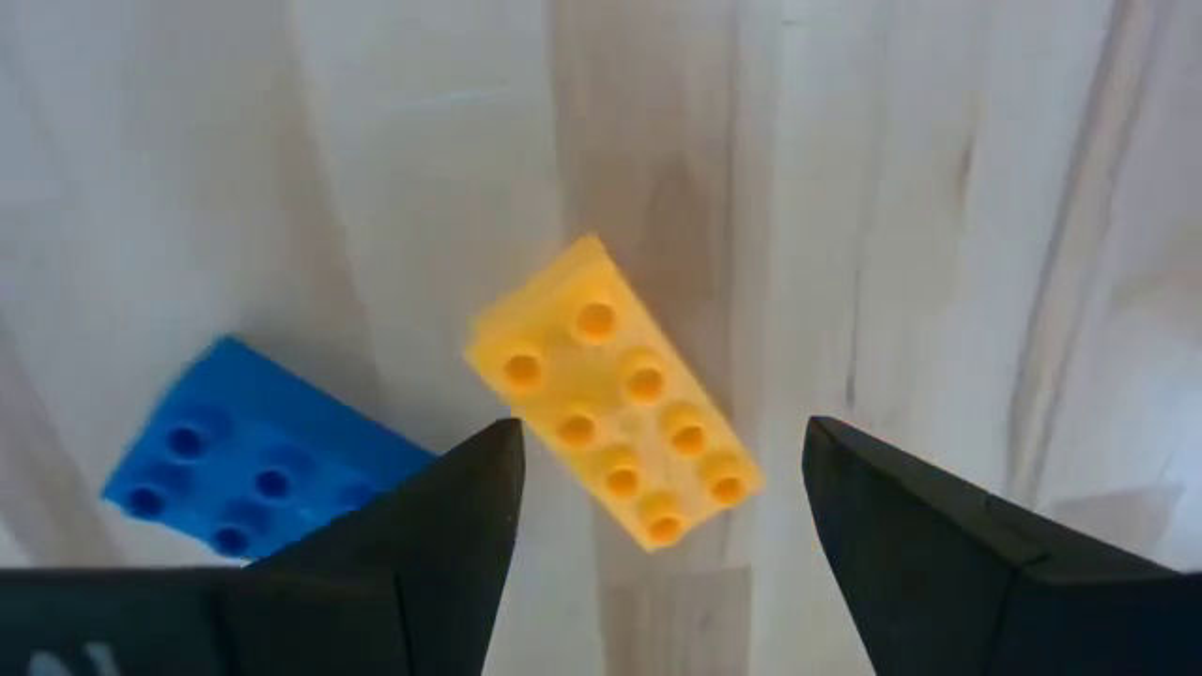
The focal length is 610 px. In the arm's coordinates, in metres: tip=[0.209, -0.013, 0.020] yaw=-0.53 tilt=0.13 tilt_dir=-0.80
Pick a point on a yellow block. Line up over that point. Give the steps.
Yellow block: pixel (615, 393)
Where the gripper would land: (654, 417)
Error right in the picture ~ -0.007 m
Error up in the picture ~ 0.005 m
Picture right, in the arm's axes = (cos(yaw), sin(yaw)) = (cos(-0.53), sin(-0.53)) = (0.863, -0.506)
Picture up, in the arm's axes = (-sin(yaw), cos(yaw)) = (0.506, 0.863)
Move = error right * picture right + error up * picture up = -0.007 * (0.863, -0.506) + 0.005 * (0.506, 0.863) = (-0.004, 0.008) m
Goal = tip + move = (0.209, -0.013) + (-0.004, 0.008) = (0.205, -0.005) m
Distance to move = sqrt((-0.004)**2 + 0.008**2) = 0.009 m
Lined up before moving (within 0.02 m)? 0.009 < 0.02, so yes
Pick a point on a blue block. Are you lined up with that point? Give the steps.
Blue block: pixel (246, 451)
Where the gripper would land: (654, 417)
Error right in the picture ~ -0.079 m
Error up in the picture ~ -0.006 m
Picture right, in the arm's axes = (cos(yaw), sin(yaw)) = (cos(-0.53), sin(-0.53)) = (0.863, -0.506)
Picture up, in the arm's axes = (-sin(yaw), cos(yaw)) = (0.506, 0.863)
Move = error right * picture right + error up * picture up = -0.079 * (0.863, -0.506) + (-0.006) * (0.506, 0.863) = (-0.071, 0.035) m
Goal = tip + move = (0.209, -0.013) + (-0.071, 0.035) = (0.138, 0.022) m
Distance to move = sqrt((-0.071)**2 + 0.035**2) = 0.079 m
Lined up (within 0.02 m)? 0.079 >= 0.02, so no
